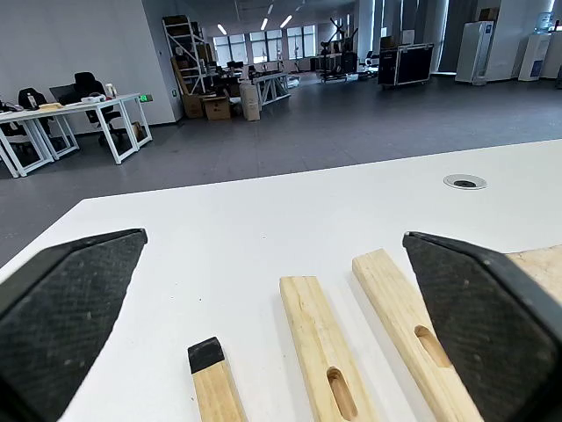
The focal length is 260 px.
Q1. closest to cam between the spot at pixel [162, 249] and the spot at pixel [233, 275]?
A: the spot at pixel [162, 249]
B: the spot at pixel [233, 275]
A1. B

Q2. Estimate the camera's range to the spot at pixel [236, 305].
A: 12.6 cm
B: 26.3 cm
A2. B

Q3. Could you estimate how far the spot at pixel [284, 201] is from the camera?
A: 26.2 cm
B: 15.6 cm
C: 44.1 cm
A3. C

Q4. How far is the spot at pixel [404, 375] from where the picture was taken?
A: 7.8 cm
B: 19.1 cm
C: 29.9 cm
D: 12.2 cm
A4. B

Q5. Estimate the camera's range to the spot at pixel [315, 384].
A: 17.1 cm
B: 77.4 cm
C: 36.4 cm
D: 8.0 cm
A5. A

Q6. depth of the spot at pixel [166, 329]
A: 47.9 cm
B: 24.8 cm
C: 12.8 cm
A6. B

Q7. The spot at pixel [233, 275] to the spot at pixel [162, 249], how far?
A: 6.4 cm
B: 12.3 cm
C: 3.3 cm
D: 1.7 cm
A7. B

